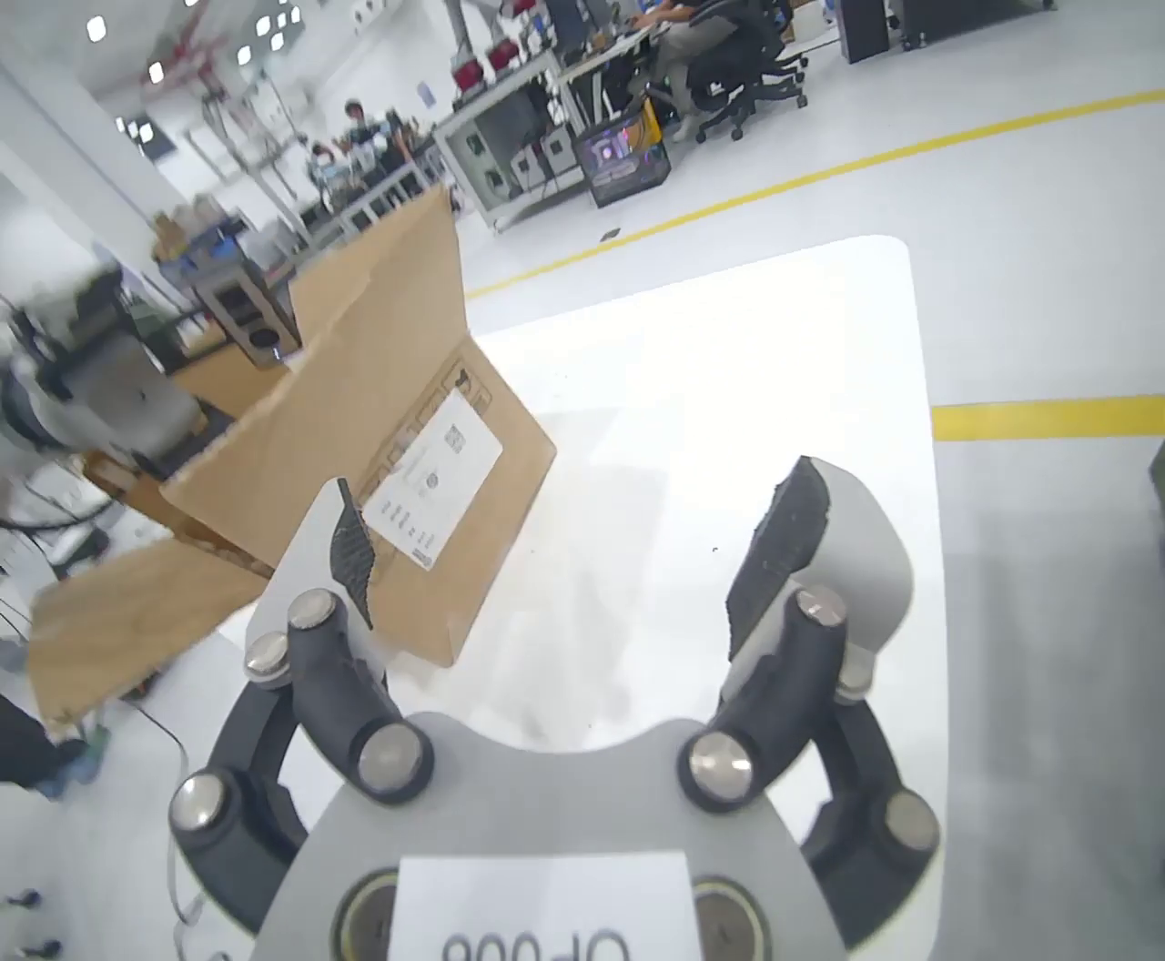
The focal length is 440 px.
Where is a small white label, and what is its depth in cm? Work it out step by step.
Position in the image: (439, 483)
Opposite edges: (391, 544), (484, 421)
Size in pixels = √((484 − 391)² + (544 − 421)²) = 154 px
Physical size ≈ 12.7 cm
Depth = focal length × physical size ÷ size in pixels = 440 × 12.7 ÷ 154 = 36.3 cm
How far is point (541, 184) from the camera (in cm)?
327.5
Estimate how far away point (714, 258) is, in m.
1.759
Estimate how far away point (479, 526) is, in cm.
38.5
